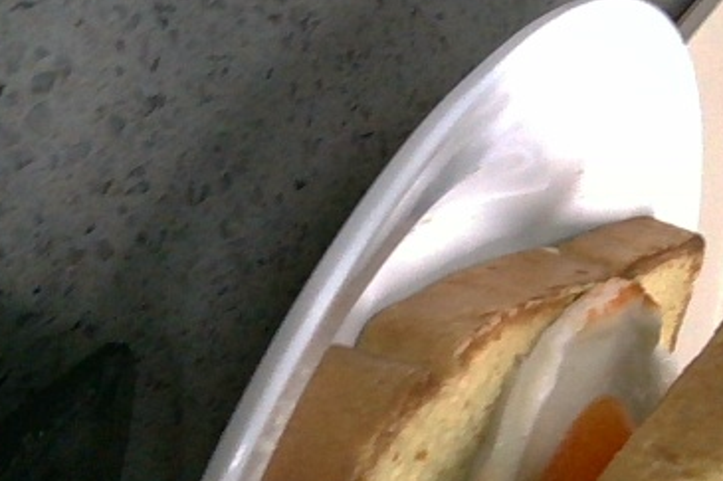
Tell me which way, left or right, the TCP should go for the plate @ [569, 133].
Right.
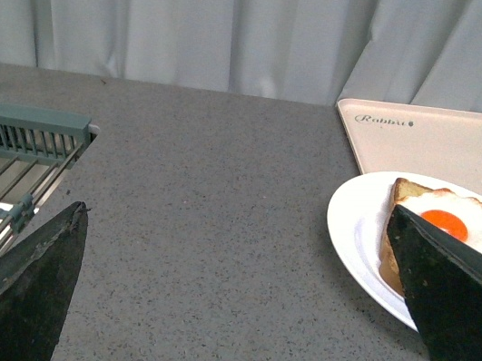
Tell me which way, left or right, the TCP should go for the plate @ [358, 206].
Right.
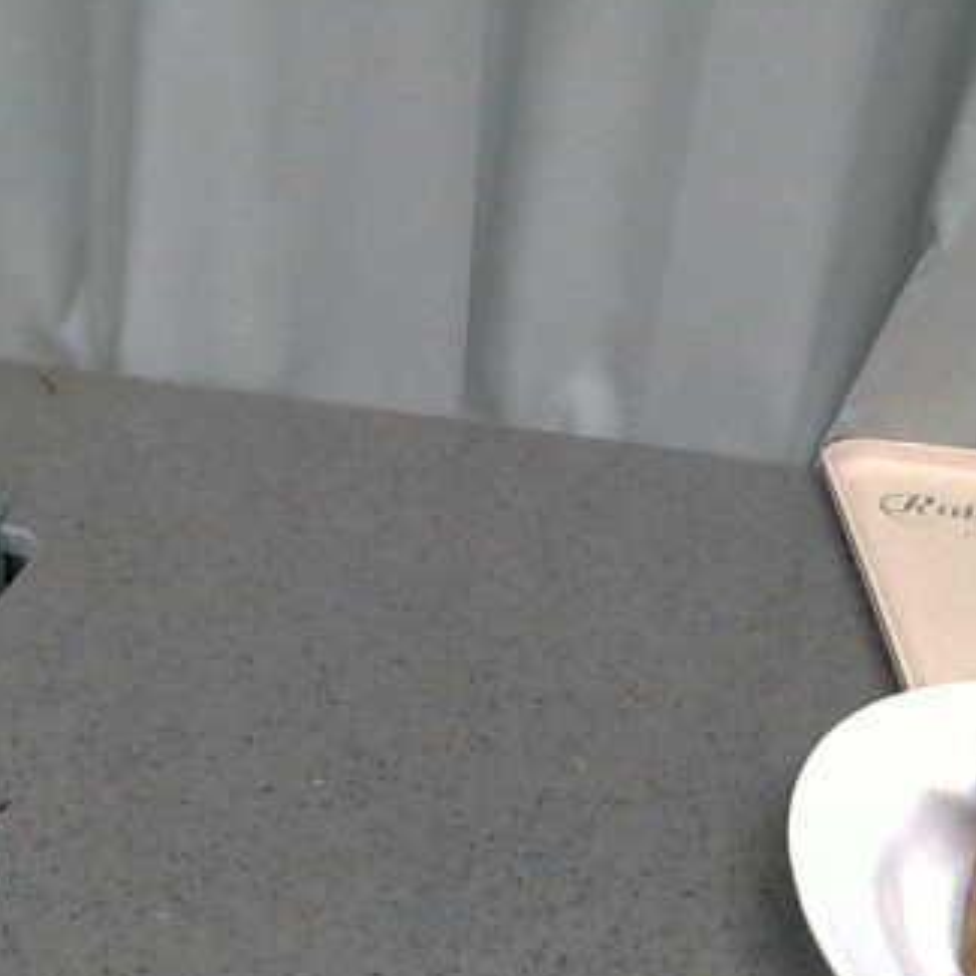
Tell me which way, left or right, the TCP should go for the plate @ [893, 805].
Right.
